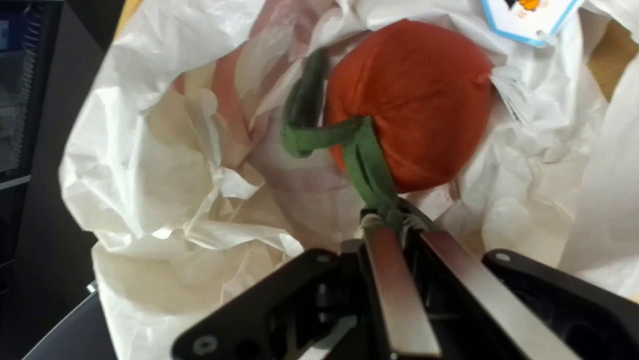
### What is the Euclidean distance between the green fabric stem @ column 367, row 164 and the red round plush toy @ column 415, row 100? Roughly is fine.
About 0.03 metres.

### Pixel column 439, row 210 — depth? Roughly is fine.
I'd say 0.19 metres.

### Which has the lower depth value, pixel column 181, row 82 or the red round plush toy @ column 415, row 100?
The red round plush toy @ column 415, row 100 is the nearer one.

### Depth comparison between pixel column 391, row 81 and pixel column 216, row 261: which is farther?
Pixel column 216, row 261 is the more distant one.

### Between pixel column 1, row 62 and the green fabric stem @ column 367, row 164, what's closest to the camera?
the green fabric stem @ column 367, row 164

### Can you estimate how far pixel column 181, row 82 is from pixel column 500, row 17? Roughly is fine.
The distance is about 0.16 metres.

